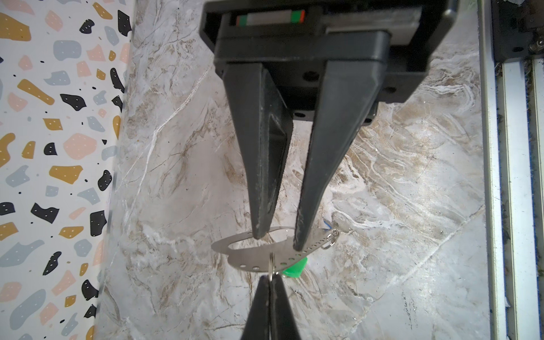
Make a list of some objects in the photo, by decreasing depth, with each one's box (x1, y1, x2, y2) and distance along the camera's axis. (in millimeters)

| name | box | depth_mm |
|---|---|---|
| terrazzo pattern board | [95, 0, 489, 340] | 271 |
| green plastic object | [282, 258, 308, 278] | 118 |
| flat metal tool | [200, 0, 458, 252] | 70 |

